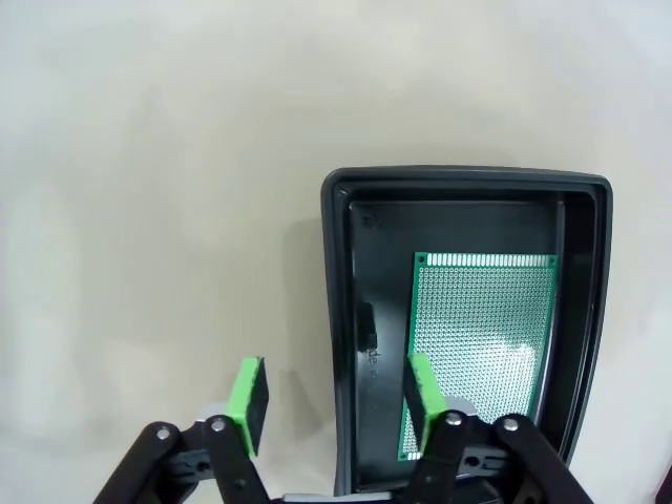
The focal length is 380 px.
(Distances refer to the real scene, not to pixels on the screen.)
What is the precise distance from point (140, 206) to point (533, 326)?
213mm

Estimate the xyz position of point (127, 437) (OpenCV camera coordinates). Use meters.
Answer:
(-0.127, 0.110, 0.187)

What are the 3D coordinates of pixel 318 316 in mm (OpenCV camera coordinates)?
(-8, 28, 179)

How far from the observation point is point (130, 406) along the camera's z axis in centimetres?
18.4

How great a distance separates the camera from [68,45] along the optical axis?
5.84 inches

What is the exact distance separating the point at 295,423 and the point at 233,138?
148mm

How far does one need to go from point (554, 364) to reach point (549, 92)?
0.15 m

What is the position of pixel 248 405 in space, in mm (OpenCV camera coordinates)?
(-30, 50, 119)

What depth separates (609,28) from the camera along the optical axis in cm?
15.9

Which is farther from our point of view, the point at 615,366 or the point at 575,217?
the point at 615,366

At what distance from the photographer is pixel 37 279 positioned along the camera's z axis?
169mm

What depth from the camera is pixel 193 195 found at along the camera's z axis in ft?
0.55

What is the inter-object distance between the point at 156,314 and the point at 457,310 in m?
0.15

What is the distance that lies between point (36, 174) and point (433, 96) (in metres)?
0.21

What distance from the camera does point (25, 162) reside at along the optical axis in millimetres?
158

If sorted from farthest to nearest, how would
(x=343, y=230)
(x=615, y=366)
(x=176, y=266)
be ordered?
(x=615, y=366), (x=176, y=266), (x=343, y=230)

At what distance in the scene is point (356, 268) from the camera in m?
0.17

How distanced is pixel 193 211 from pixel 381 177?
8.9cm

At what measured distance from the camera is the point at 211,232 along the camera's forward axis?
0.559ft

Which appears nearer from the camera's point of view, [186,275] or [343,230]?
[343,230]

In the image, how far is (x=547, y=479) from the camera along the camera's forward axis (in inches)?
2.92

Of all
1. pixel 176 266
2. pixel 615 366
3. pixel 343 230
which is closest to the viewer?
pixel 343 230

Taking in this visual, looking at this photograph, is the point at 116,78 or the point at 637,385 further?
the point at 637,385
